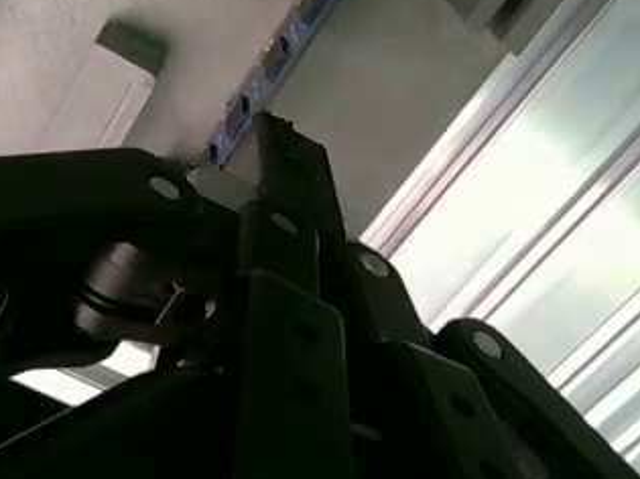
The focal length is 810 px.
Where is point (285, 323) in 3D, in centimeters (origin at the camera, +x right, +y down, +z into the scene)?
(-0.4, 1.0, 9.8)

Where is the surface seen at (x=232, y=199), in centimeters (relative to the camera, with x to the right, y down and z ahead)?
(-1.5, -0.7, 13.6)

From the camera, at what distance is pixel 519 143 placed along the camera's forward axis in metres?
0.23

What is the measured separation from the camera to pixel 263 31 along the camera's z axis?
19.9 centimetres

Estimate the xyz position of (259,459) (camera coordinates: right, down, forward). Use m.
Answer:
(-0.006, 0.020, 0.075)

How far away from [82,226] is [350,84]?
0.394 ft

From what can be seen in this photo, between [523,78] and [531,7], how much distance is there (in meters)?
0.04

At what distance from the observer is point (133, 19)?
19.4cm

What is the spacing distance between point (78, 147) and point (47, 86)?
0.02m

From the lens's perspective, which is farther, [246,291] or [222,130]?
[222,130]

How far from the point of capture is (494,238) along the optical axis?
0.800 feet

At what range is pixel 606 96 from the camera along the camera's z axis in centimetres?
22.3

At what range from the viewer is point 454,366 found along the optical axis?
0.11 m

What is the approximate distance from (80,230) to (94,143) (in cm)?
10.4

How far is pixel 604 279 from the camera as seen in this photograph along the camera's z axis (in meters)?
0.26

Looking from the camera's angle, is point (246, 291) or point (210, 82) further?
point (210, 82)

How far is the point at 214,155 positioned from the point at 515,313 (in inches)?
4.42

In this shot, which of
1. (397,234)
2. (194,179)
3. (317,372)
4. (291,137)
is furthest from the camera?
(397,234)

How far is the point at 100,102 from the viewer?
19.4 centimetres

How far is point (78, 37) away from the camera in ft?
0.64

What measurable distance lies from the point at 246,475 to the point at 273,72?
127mm

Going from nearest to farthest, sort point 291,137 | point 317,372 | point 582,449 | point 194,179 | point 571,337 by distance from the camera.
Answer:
1. point 317,372
2. point 582,449
3. point 194,179
4. point 291,137
5. point 571,337

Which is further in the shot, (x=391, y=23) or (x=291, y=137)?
(x=391, y=23)
